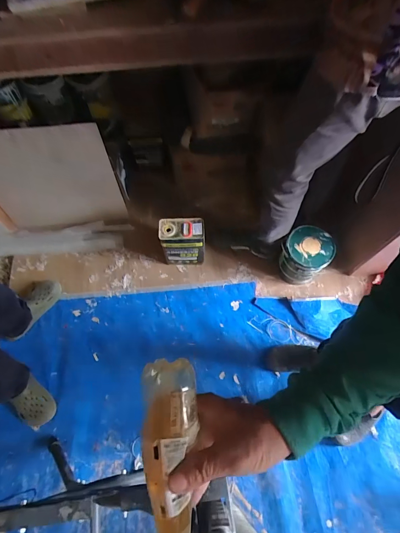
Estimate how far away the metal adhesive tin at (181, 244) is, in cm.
130.1
